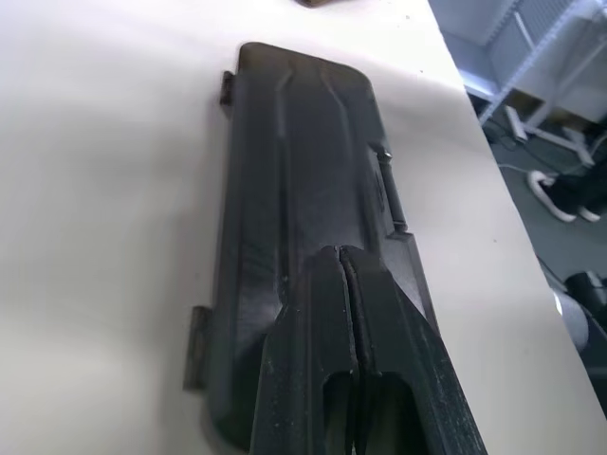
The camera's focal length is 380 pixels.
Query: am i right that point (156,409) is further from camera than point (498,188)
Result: No
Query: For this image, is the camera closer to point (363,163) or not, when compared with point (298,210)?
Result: No
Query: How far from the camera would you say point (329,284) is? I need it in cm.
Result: Looks like 7.2 centimetres.
